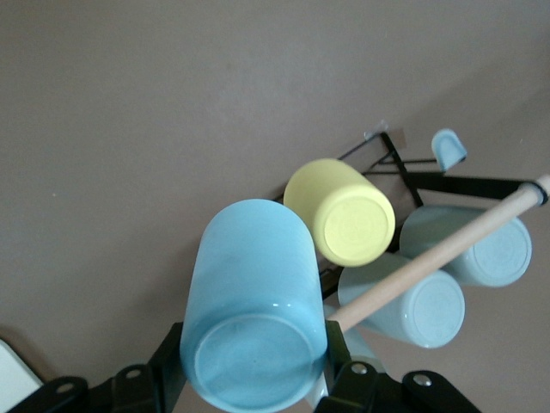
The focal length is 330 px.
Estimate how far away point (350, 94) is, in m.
0.372
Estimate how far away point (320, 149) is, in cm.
37.5
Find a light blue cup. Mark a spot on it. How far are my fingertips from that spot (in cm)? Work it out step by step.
Where the fingertips would meet: pixel (256, 336), depth ≈ 16.4 cm
Light blue cup: pixel (253, 348), depth ≈ 12.3 cm
Ahead = object depth − fingertip depth = 12.3 − 16.4 = -4.1 cm
Right of the fingertips ≈ 0.1 cm
Down from the fingertips ≈ -1.1 cm
Distance = √(ahead² + right² + down²) = √((-4.1)² + 0.1² + (-1.1)²) = 4.2 cm
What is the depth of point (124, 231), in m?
0.350
